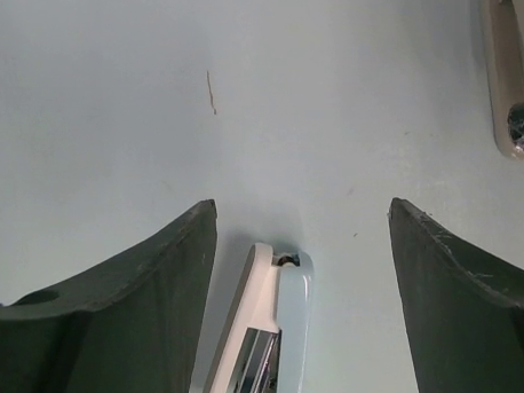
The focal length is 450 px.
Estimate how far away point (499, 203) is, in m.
0.298
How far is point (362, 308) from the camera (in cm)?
29.0
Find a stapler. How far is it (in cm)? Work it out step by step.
Pixel: (257, 368)
Edge pixels: (223, 329), (306, 338)
Size in pixels = √((306 - 223)² + (338 - 329)²) = 83 px
Physical size ≈ 4.8 cm
Depth = focal length · physical size / size in pixels = 450 · 4.8 / 83 = 26.0 cm
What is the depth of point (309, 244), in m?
0.280
